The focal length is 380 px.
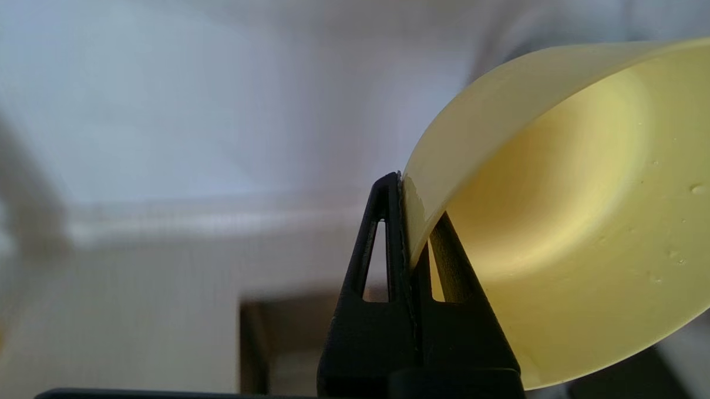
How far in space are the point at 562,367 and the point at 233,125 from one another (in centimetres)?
36.8

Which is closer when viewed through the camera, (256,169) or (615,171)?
(615,171)

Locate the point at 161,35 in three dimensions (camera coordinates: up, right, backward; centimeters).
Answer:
(14.1, -16.5, -33.2)

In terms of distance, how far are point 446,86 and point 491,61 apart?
56 millimetres

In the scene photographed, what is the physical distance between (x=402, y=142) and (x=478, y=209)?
1.049ft

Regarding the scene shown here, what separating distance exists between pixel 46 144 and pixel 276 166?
22.4 centimetres

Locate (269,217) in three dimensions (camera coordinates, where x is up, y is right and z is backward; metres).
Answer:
(-0.023, -0.109, -0.497)

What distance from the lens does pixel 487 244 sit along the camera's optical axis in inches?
6.57

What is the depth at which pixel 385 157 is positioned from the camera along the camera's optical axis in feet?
1.595

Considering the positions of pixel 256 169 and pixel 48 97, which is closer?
pixel 48 97

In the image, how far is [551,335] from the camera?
142 mm

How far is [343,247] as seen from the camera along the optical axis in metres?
0.481

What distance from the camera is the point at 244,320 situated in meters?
0.419

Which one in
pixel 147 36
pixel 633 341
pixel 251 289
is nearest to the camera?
pixel 633 341

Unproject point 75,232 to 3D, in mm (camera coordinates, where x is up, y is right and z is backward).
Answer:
(-38, -326, -450)

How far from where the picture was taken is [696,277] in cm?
13.0

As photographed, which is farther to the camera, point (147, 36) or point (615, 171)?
point (147, 36)

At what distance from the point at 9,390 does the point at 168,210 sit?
0.215 metres

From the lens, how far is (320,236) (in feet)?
1.603

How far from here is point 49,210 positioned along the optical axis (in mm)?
433

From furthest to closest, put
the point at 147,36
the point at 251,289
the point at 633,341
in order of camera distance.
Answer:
1. the point at 251,289
2. the point at 147,36
3. the point at 633,341

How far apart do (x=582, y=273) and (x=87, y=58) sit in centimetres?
39.9

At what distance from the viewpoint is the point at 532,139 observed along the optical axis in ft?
0.494
